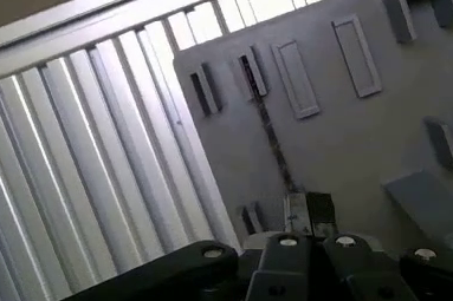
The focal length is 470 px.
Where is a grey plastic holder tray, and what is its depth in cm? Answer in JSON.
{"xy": [367, 84], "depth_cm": 33.5}
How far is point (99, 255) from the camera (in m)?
0.36
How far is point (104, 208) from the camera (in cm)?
35.8
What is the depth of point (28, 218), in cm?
35.7
